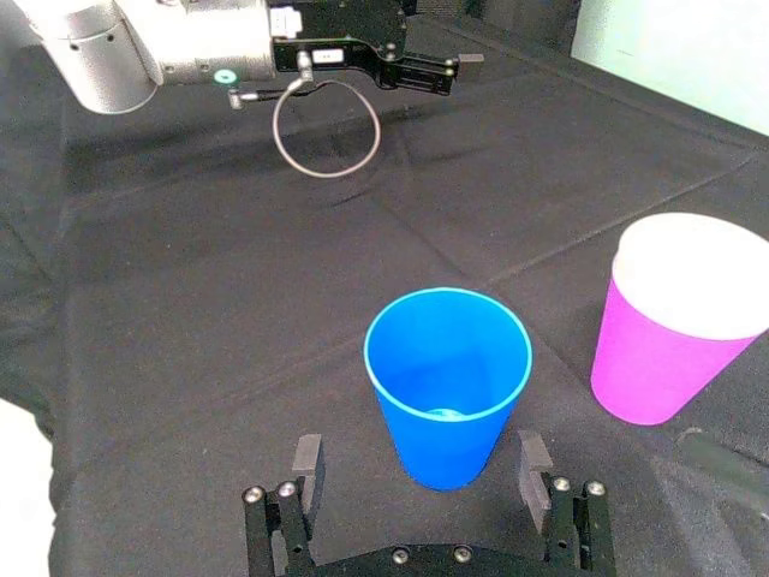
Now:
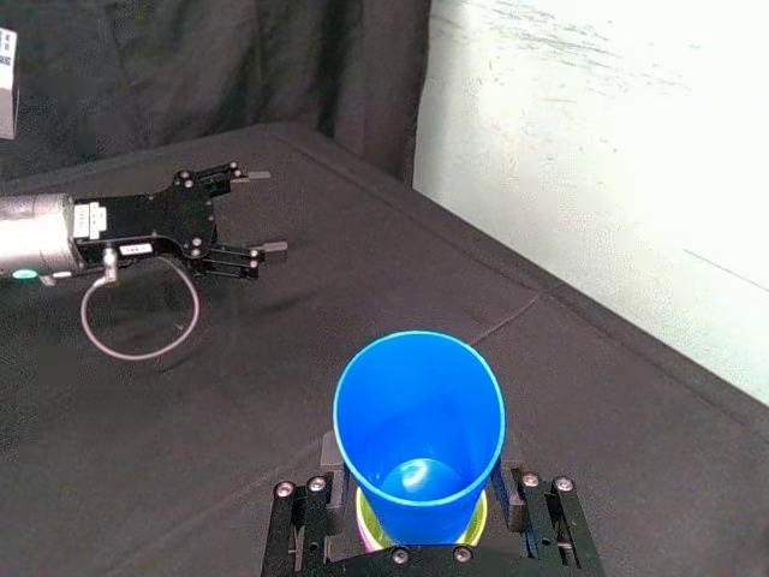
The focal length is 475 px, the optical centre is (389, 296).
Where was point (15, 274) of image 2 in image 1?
[216, 75]
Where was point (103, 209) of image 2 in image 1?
[298, 13]
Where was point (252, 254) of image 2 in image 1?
[448, 63]
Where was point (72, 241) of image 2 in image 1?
[271, 38]
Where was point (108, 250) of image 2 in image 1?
[302, 53]
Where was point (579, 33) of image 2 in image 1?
out of view
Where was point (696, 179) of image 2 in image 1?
out of view
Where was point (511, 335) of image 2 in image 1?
[723, 190]
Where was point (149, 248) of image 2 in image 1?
[340, 56]
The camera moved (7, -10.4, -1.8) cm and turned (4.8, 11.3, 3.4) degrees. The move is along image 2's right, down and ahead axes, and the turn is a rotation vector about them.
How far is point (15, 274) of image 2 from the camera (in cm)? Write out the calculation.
In image 1: (216, 75)
Lens distortion: small
Corrected for the turn = (216, 75) rotated by (-4.8, -11.3, -3.4) degrees = (96, 117)
Disparity in y = 117 − 274 = -157 px
Pixels from centre = 117 − 296 = -179 px
Depth = (focal length × move down − pixels from centre × move ahead) / disparity = (475 × (-10.4) − (-179) × (-1.8)) / (-157) = (-4940 − 322.2) / (-157) = -5262.2 / (-157) = 33.5 cm
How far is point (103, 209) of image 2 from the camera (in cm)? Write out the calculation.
In image 1: (298, 13)
Lens distortion: small
Corrected for the turn = (298, 13) rotated by (-4.8, -11.3, -3.4) degrees = (186, 58)
Disparity in y = 58 − 209 = -151 px
Pixels from centre = 58 − 296 = -238 px
Depth = (focal length × move down − pixels from centre × move ahead) / disparity = (475 × (-10.4) − (-238) × (-1.8)) / (-151) = (-4940 − 428.4) / (-151) = -5368.4 / (-151) = 35.6 cm
